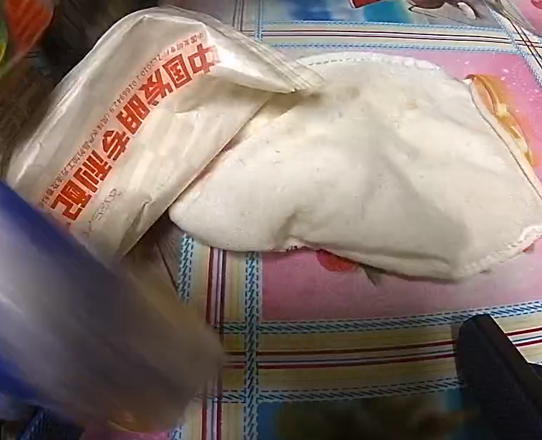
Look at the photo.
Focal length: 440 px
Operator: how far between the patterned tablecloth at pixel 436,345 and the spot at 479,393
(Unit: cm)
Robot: I get 2.2 cm.
